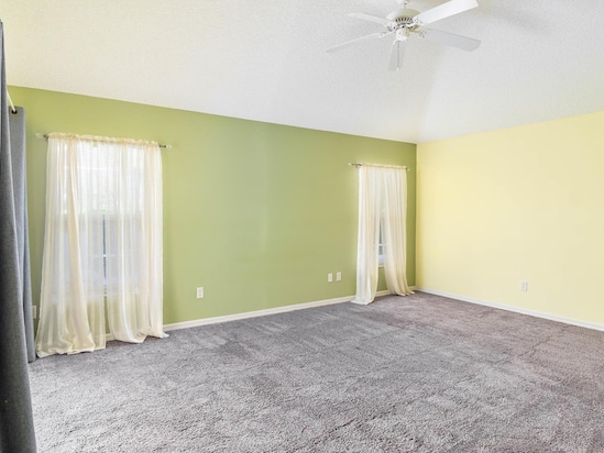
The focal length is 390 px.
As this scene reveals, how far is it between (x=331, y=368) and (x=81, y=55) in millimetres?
3333

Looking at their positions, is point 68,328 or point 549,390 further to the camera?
point 68,328

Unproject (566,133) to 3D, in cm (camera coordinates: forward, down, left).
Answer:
(459, -107, -304)

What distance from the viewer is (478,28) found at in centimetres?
338

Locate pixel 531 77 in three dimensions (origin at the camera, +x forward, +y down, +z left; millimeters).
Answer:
(4027, -1509, -2324)

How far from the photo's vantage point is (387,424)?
2.38 m

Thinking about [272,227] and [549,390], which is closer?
[549,390]

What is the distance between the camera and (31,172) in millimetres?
3492

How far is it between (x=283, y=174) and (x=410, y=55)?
6.49 feet

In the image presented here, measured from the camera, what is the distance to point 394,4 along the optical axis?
3024 millimetres

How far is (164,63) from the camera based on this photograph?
11.4 feet

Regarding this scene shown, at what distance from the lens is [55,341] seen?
351cm

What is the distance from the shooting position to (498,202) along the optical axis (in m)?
5.28

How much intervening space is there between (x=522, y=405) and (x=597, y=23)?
9.79ft

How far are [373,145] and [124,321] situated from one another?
4051mm

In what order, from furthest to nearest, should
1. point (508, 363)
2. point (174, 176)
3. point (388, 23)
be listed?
point (174, 176), point (508, 363), point (388, 23)

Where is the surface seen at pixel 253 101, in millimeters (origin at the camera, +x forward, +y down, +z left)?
(4311, -1379, 537)

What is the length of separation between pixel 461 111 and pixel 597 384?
10.8 ft

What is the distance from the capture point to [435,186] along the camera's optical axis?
6.11 m

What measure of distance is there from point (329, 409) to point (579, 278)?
11.9ft

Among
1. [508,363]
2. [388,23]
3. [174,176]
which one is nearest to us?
[388,23]

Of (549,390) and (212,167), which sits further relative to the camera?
(212,167)

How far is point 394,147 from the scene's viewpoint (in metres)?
6.08
